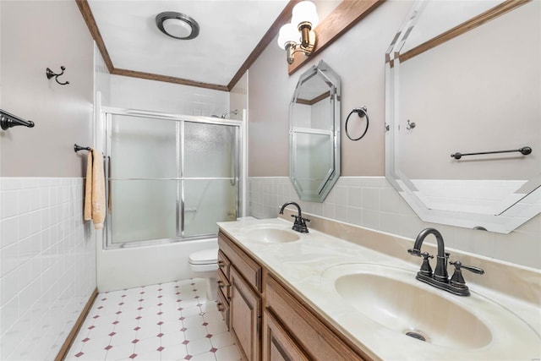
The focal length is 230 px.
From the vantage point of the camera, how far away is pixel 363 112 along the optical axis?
120cm

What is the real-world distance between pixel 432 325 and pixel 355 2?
57.4 inches

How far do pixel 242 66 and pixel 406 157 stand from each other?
7.80ft

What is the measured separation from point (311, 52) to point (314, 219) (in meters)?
1.11

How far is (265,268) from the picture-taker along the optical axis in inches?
38.7

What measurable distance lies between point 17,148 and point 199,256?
56.5 inches

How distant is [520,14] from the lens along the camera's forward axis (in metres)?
0.68

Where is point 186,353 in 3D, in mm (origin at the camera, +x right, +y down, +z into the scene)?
(-531, 1095, 1474)

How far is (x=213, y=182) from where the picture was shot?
2.84 metres

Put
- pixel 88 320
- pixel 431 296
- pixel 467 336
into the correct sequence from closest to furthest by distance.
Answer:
pixel 467 336, pixel 431 296, pixel 88 320

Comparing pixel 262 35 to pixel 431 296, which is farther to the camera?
pixel 262 35

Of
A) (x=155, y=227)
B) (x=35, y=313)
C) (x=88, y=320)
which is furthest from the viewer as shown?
(x=155, y=227)

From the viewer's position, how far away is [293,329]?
29.8 inches

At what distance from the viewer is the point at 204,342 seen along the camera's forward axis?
5.17 feet

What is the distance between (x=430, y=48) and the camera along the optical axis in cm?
91

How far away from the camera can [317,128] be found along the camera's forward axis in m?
1.56

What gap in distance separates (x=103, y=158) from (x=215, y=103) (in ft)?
5.64

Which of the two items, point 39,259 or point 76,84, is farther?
point 76,84

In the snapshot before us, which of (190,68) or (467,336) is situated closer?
(467,336)

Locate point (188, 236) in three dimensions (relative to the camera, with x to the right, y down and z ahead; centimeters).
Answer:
(-94, 64, 268)

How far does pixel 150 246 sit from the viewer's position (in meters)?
2.44

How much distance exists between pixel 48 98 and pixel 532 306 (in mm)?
2166

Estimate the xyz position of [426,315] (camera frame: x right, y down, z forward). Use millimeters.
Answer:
(480, 417, 719)
